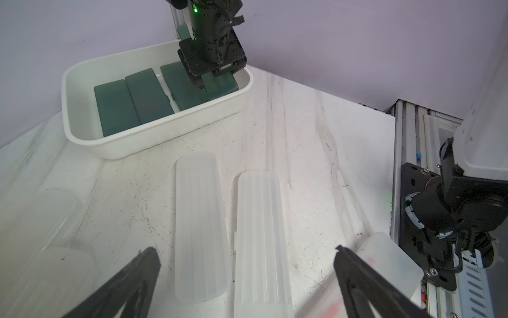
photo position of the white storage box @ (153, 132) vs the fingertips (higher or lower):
higher
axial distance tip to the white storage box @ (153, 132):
0.25m
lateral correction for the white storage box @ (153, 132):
left
